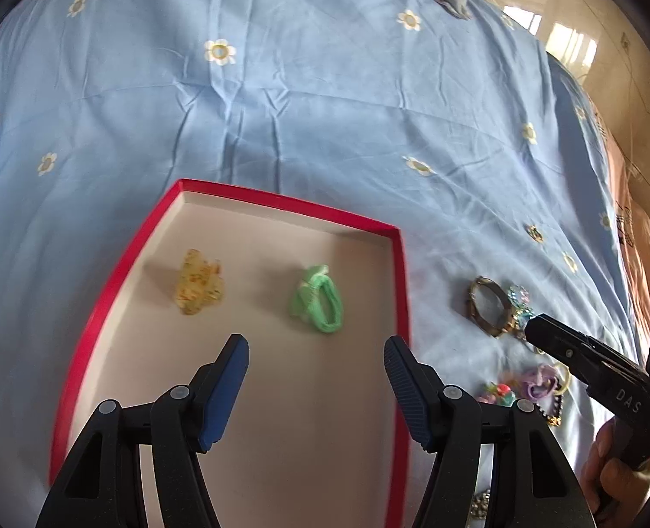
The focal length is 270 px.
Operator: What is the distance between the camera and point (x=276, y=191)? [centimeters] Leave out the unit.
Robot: 27.2
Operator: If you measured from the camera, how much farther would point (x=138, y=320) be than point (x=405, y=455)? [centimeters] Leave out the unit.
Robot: 3.2
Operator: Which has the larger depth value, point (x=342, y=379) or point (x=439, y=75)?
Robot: point (x=439, y=75)
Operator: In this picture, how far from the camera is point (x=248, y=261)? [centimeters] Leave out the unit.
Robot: 21.0
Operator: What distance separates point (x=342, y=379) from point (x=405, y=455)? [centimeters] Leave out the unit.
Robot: 6.8
